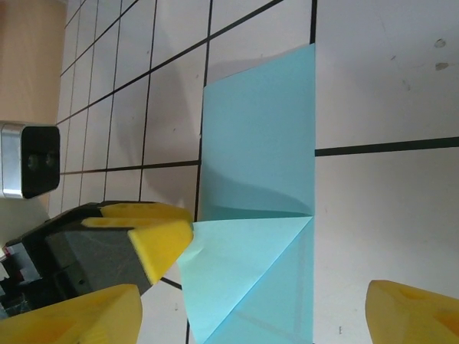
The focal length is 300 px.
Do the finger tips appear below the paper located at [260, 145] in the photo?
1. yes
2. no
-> 1. yes
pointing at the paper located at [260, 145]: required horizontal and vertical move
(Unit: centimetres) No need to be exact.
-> right 1 cm, then up 1 cm
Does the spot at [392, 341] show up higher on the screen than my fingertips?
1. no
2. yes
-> 1. no
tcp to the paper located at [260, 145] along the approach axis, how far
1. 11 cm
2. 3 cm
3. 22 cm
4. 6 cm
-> 1. 11 cm
